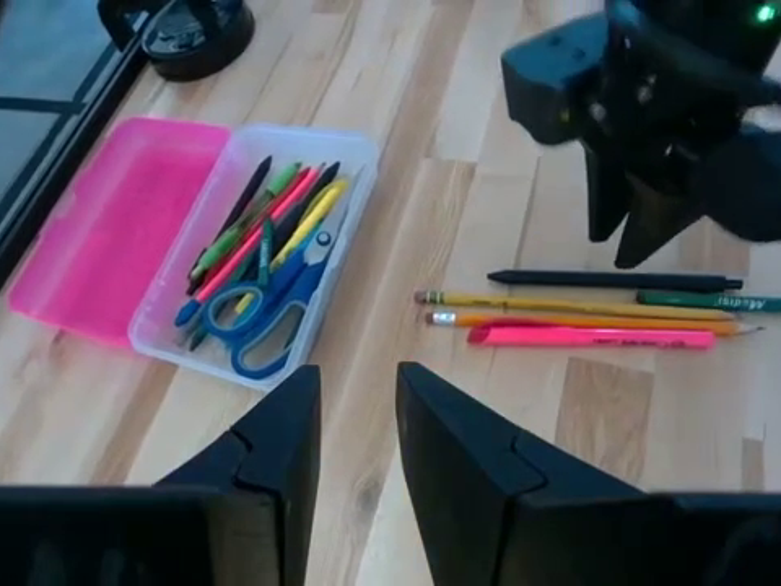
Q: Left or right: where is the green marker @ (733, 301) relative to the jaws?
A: Looks like right.
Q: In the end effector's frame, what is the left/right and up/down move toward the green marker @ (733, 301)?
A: The gripper should go 9.4 in right and 2.1 in down.
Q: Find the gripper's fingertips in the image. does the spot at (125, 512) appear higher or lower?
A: The spot at (125, 512) is lower in the image.
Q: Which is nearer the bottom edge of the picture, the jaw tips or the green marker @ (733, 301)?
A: The jaw tips are nearer the bottom of the picture than the green marker @ (733, 301).
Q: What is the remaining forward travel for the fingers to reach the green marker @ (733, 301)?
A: Close to 7.7 in.
